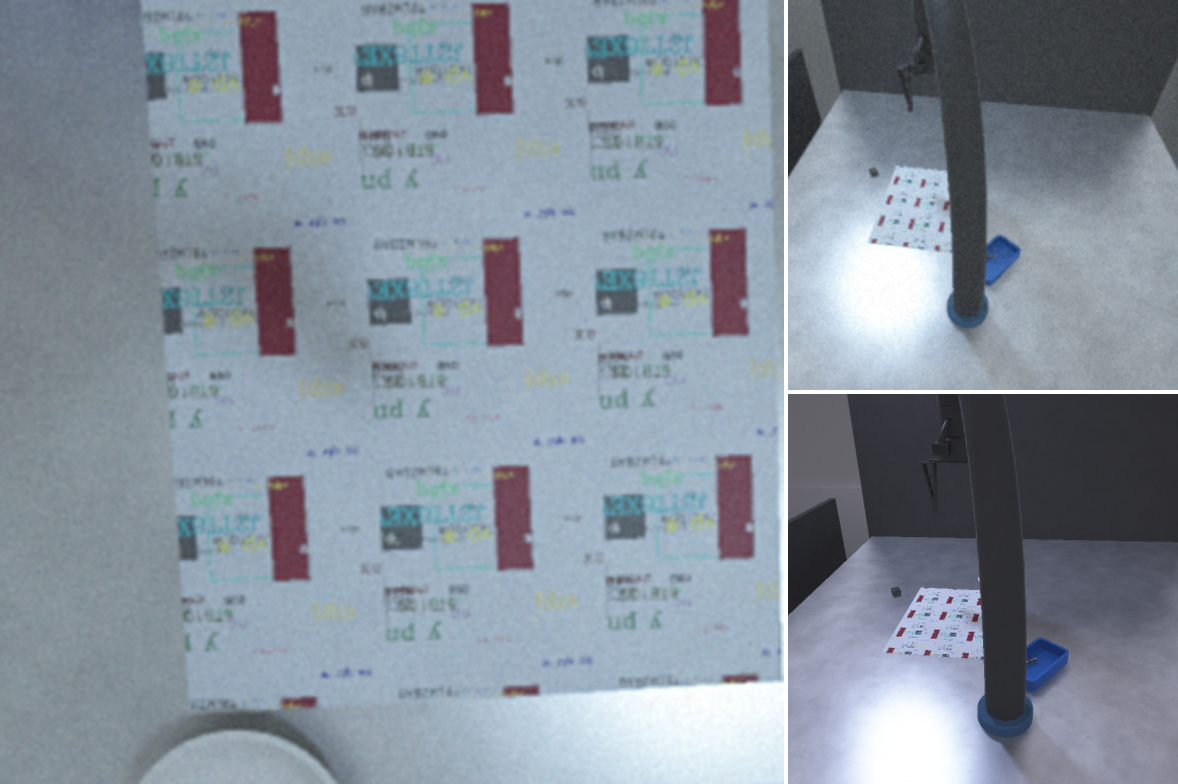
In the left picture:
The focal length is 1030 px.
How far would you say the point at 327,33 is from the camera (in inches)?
14.20

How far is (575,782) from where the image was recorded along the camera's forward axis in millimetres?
352

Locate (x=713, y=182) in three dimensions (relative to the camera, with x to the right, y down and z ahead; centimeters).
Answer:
(11.0, -7.2, 34.9)

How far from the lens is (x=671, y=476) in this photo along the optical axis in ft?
1.147

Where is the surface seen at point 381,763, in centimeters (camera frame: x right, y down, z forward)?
(-0.4, 13.2, 35.7)

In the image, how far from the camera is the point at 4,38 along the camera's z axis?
370 millimetres

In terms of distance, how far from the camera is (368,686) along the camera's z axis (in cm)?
35.8

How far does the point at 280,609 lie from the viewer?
36.1 cm

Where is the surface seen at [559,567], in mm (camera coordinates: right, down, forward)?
(59, 61, 353)

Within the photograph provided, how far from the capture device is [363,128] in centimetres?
36.0

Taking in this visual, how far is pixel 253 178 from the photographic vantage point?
1.189ft

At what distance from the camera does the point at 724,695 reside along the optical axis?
347 millimetres
